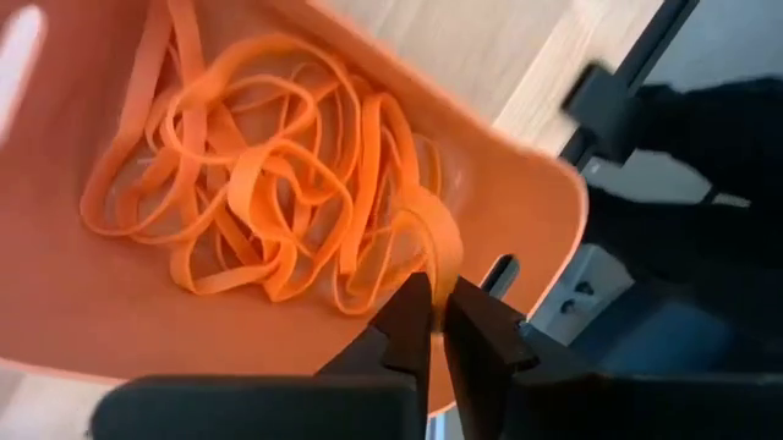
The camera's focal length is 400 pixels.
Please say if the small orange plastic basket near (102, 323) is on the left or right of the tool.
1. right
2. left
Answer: 2
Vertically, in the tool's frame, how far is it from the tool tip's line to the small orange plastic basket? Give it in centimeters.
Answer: down by 0.5 cm
